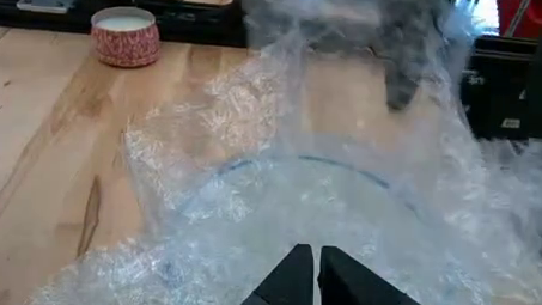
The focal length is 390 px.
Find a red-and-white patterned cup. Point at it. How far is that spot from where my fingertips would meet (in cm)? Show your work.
Where the fingertips would meet: at (319, 268), depth ≈ 11.0 cm
Red-and-white patterned cup: at (125, 29), depth ≈ 28.5 cm
Ahead = object depth - fingertip depth = 28.5 - 11.0 = 17.5 cm
Right of the fingertips ≈ -12.7 cm
Down from the fingertips ≈ -14.6 cm
Total distance = sqrt(ahead^2 + right^2 + down^2) = sqrt(17.5^2 + (-12.7)^2 + (-14.6)^2) = 26.1 cm
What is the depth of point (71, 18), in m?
0.32
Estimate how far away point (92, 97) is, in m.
0.27
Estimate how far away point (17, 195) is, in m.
0.20
